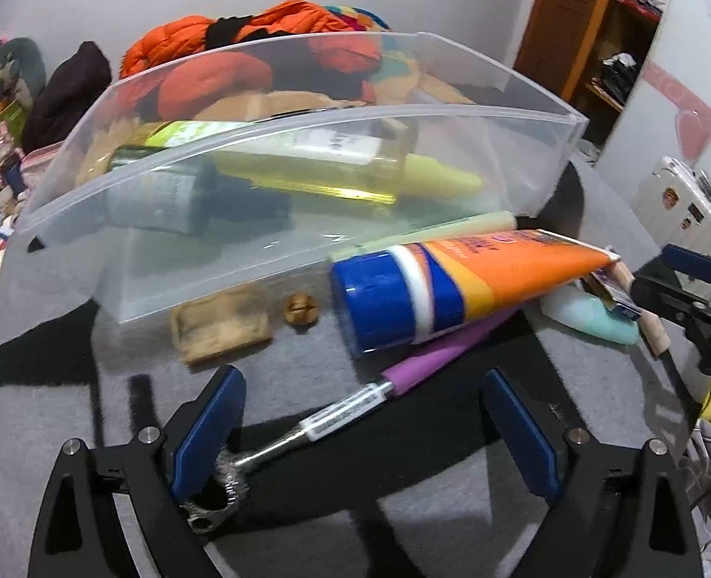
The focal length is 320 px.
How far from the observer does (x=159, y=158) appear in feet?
0.240

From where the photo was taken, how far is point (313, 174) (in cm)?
10.4

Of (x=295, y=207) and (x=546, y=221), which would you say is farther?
(x=546, y=221)

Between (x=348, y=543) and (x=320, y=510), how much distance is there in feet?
0.053

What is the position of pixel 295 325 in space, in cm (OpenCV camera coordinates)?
(-2.5, 1.5, 12.9)

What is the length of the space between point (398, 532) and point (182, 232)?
132 millimetres

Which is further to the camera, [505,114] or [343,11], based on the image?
[343,11]

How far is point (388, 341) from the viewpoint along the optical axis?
0.104 meters

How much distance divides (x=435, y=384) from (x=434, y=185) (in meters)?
0.086

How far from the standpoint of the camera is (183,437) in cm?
6.8

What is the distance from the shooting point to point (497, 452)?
104 mm

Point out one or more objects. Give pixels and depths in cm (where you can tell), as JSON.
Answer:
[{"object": "purple-handled paw-shaped opener", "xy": [335, 419], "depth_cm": 10.3}, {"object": "blue cap", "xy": [374, 300], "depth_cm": 10.0}, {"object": "brass screw", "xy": [301, 307], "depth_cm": 12.5}, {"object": "yellow bottle", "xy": [314, 177], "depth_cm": 10.6}, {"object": "clear plastic bin", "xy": [283, 239]}]

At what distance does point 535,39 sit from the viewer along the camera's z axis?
55.43 inches

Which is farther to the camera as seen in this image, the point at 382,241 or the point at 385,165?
the point at 382,241

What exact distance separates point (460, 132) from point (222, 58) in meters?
0.172

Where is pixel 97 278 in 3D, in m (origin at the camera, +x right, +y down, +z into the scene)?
(-0.104, -0.003, 0.096)

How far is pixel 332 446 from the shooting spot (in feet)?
0.341

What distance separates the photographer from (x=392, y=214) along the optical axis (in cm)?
14.1
